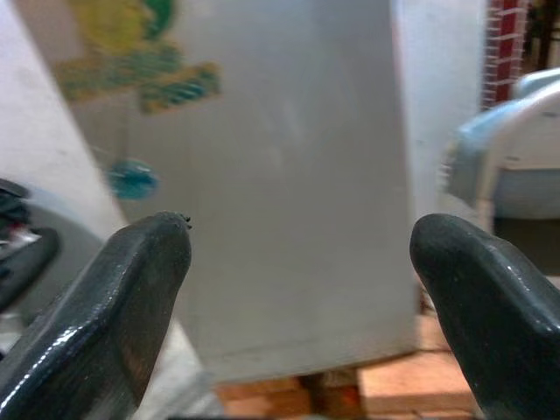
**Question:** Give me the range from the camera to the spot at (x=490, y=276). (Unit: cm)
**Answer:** Looks like 6.9cm.

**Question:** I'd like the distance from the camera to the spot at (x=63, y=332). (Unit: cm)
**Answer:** The spot at (x=63, y=332) sits about 5.5cm away.

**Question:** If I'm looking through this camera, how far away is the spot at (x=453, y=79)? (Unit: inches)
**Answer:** Approximately 34.1in.

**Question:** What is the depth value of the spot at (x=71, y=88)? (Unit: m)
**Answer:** It's 0.407m away.

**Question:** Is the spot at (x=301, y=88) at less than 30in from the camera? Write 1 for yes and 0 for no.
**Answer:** 1

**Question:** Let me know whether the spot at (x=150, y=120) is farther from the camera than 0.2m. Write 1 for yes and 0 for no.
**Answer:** 1

